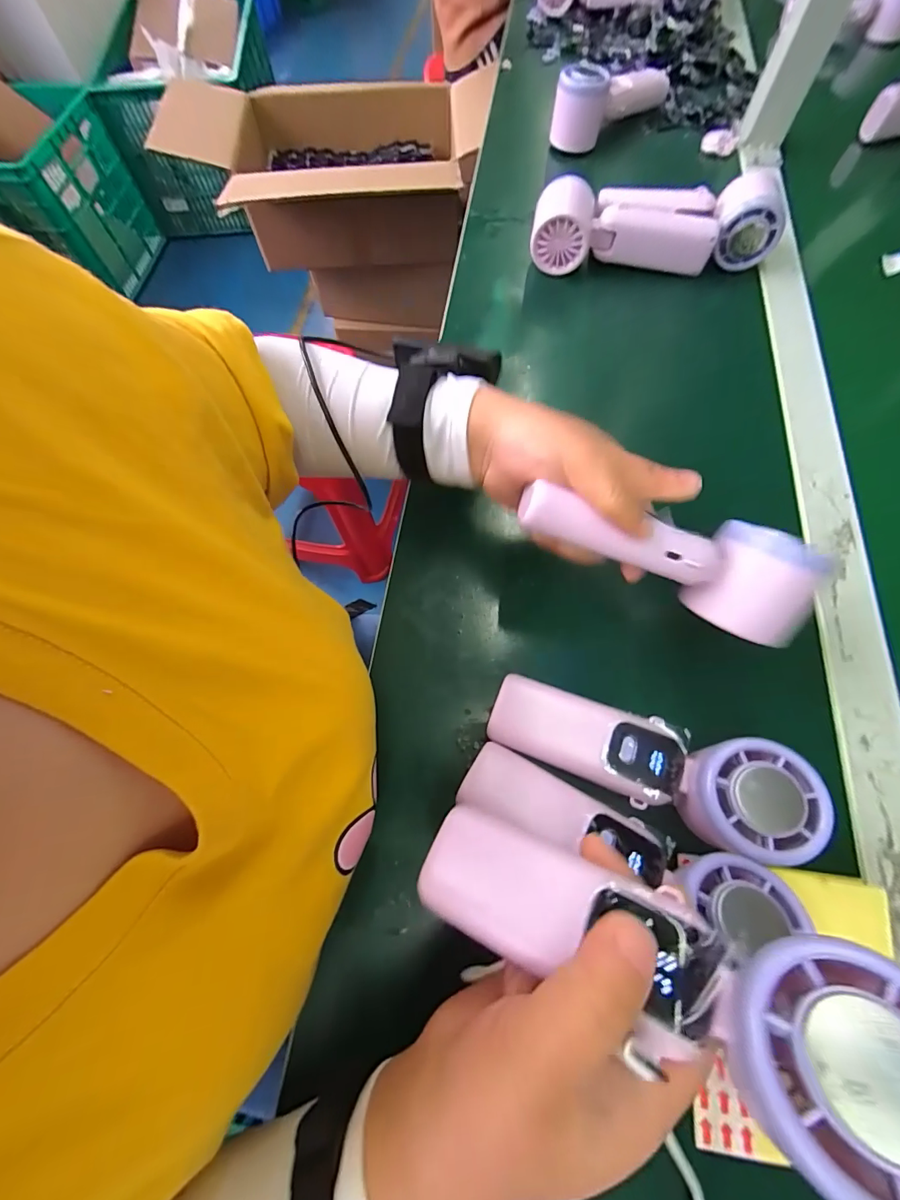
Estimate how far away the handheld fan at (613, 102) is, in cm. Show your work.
Edges: (554, 98), (666, 98)
True span ≈ 13.1 cm
Span in pixels = 666 - 554 = 112 px
Focal length ≈ 430 px
Depth = focal length · true span / span in pixels = 430 · 13.1 / 112 = 50.3 cm
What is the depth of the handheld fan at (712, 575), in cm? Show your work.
Edges: (529, 486), (814, 608)
True span ≈ 16.6 cm
Span in pixels = √((814 - 529)² + (608 - 486)²) = 310 px
Depth = focal length · true span / span in pixels = 430 · 16.6 / 310 = 23.0 cm
